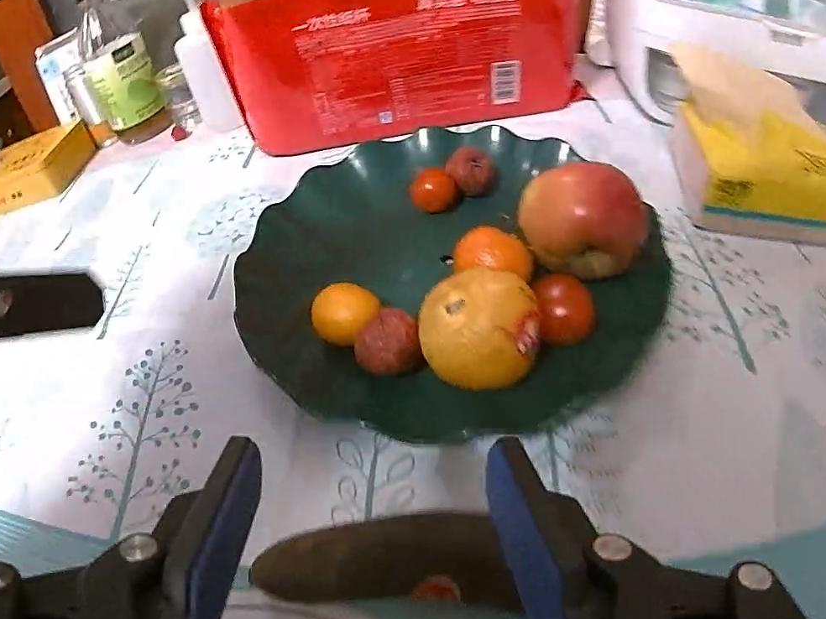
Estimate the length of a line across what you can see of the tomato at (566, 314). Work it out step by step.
Physical size ≈ 3.3 cm
Edge pixels: (560, 273), (571, 343)
Size in pixels = √((571 - 560)² + (343 - 273)²) = 71 px
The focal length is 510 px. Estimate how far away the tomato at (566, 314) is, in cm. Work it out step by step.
Depth = focal length × physical size / size in pixels = 510 × 3.3 / 71 = 23.7 cm
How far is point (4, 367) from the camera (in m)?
0.316
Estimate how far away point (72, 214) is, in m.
0.446
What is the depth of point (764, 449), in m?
0.182
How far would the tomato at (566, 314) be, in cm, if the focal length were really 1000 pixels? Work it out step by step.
Depth = focal length × physical size / size in pixels = 1000 × 3.3 / 71 = 46.5 cm
